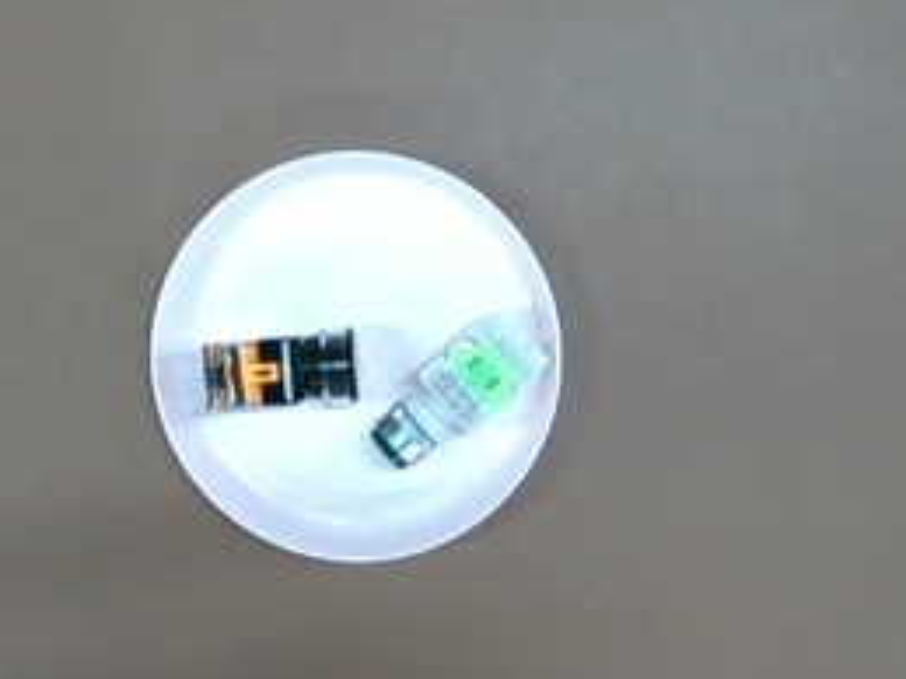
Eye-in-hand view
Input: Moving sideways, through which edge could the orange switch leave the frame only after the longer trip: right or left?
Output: right
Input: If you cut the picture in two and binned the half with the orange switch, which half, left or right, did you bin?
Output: left
